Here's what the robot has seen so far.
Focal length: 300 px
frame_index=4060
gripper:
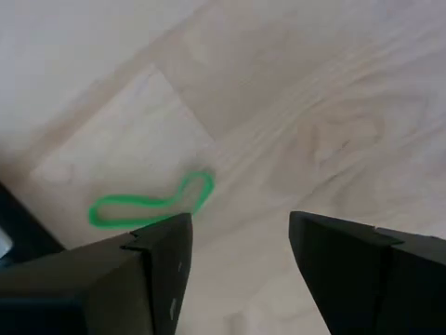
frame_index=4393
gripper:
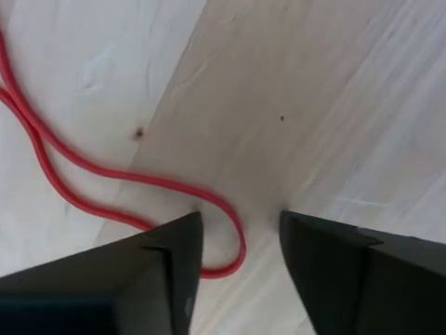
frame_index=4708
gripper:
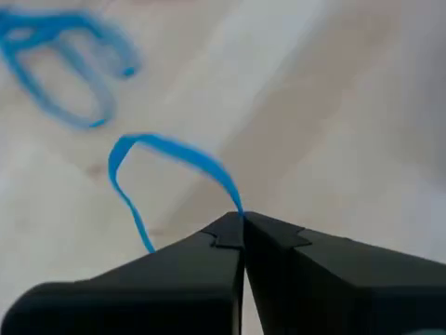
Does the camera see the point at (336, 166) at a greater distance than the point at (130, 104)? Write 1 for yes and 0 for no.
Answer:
1
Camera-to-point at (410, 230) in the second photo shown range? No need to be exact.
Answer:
11 cm
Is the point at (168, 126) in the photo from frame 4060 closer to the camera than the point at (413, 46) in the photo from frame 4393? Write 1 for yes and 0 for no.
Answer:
0
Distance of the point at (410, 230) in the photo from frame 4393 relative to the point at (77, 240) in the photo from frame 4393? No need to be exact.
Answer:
12 cm
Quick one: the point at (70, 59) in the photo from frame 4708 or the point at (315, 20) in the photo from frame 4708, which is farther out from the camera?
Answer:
The point at (315, 20) in the photo from frame 4708
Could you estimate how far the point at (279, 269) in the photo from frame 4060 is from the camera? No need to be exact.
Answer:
17 cm
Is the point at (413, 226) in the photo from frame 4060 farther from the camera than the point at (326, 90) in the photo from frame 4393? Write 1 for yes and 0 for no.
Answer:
1
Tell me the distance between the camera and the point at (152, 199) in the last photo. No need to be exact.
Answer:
18 cm
